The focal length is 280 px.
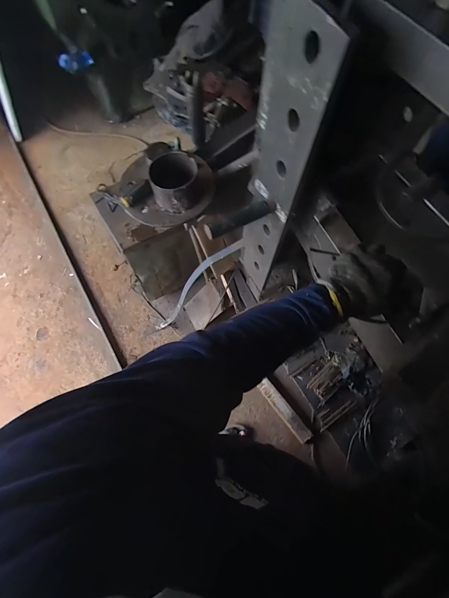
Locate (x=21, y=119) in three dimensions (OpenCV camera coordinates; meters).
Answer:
(-1.359, -1.200, 1.868)

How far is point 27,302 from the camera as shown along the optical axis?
1.58 metres

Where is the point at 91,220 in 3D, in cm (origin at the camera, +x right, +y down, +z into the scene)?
(-81.8, -48.2, 171.5)

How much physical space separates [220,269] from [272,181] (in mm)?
700

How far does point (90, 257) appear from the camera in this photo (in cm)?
164.1

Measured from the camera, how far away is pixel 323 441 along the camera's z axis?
1211 millimetres

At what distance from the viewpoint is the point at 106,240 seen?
168.1cm

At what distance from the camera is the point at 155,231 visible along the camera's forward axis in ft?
3.50

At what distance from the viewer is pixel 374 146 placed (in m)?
0.60

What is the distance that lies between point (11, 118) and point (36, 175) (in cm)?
42.4

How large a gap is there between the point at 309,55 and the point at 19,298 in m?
1.84

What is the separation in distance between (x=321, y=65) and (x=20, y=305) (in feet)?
5.98

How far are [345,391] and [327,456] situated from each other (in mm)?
410

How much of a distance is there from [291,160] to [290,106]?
8.1cm

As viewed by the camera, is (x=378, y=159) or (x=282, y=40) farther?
(x=378, y=159)

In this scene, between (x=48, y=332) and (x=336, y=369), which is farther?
(x=48, y=332)

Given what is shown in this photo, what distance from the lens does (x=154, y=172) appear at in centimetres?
63.5

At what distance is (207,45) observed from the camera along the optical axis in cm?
81.2

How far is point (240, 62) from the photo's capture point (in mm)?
850

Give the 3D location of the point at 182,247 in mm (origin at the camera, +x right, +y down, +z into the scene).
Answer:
(-186, -224, 1231)

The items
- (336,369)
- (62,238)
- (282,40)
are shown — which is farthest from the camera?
(62,238)

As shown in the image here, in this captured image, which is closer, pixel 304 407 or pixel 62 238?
pixel 304 407

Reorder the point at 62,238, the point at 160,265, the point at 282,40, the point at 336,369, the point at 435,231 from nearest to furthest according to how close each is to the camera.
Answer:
1. the point at 282,40
2. the point at 435,231
3. the point at 336,369
4. the point at 160,265
5. the point at 62,238
